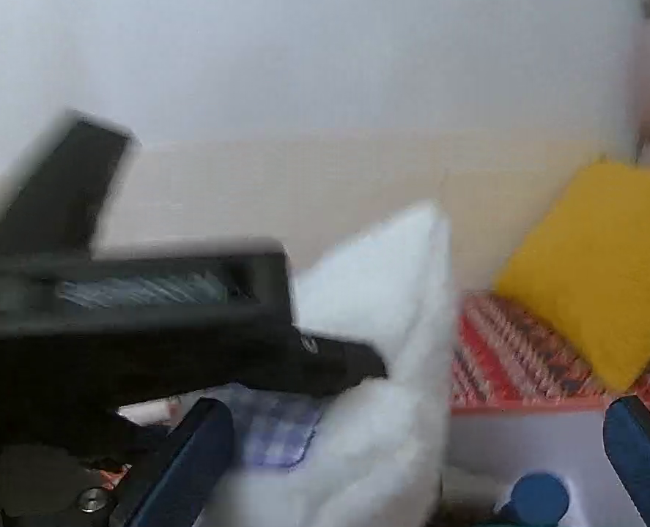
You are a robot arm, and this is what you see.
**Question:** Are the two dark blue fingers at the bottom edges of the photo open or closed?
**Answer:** They are open, spread wide apart.

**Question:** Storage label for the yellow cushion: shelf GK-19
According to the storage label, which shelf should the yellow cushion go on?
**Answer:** Shelf GK-19

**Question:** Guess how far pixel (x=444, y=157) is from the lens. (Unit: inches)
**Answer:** 33.8

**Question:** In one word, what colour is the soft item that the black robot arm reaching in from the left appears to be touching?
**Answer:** White

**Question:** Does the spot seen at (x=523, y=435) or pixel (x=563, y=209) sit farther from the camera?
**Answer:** pixel (x=563, y=209)

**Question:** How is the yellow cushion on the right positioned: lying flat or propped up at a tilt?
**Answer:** Propped up at a tilt

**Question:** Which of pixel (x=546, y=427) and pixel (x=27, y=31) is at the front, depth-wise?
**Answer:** pixel (x=546, y=427)

